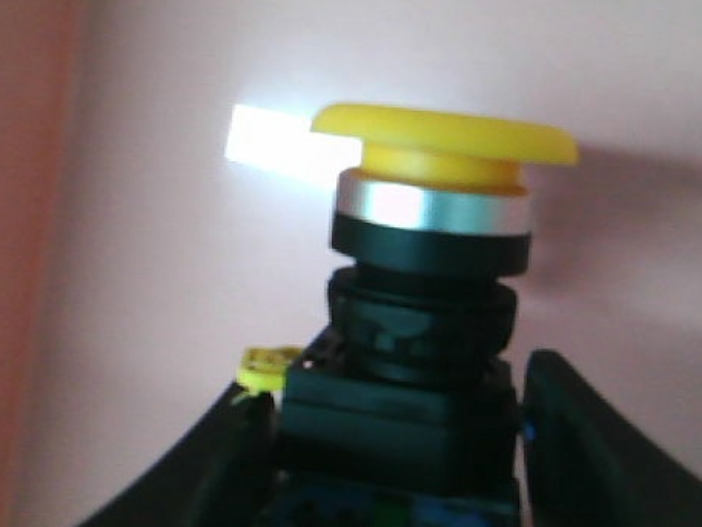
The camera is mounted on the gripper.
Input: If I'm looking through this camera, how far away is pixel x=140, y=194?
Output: 179 mm
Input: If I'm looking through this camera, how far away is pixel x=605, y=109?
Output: 155 mm
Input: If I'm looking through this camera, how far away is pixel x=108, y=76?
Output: 176 mm
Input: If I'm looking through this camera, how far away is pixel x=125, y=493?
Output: 80 mm
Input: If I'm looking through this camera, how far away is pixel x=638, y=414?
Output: 162 mm
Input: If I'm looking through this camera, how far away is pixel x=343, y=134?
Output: 100 mm
